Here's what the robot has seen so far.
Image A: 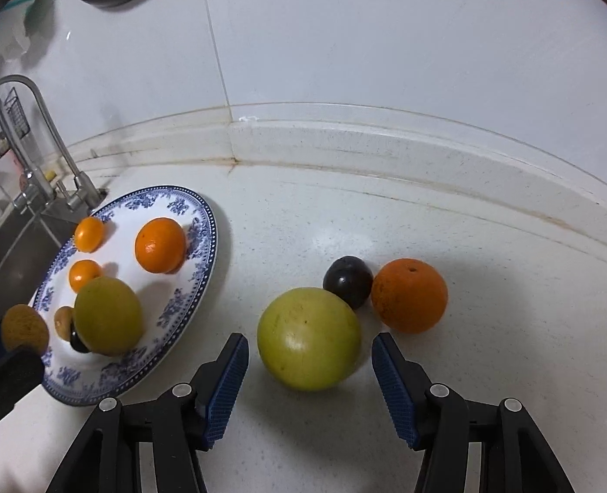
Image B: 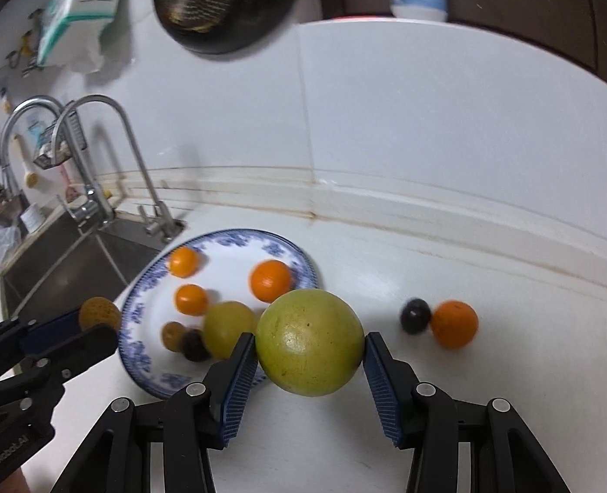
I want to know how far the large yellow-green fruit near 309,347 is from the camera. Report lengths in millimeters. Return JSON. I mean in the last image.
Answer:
{"value_mm": 97}
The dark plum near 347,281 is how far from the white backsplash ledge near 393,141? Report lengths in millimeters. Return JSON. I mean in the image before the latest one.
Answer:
{"value_mm": 138}
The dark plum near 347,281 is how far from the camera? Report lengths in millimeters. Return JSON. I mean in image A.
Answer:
{"value_mm": 139}
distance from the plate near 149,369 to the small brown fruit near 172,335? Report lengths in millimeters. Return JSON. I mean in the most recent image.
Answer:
{"value_mm": 42}
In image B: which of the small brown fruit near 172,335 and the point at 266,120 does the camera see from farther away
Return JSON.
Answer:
{"value": "point at 266,120"}
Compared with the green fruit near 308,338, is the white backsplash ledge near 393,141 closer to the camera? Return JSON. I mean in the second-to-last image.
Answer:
{"value": false}
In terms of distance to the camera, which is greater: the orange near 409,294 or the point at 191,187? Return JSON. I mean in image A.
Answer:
{"value": "point at 191,187"}
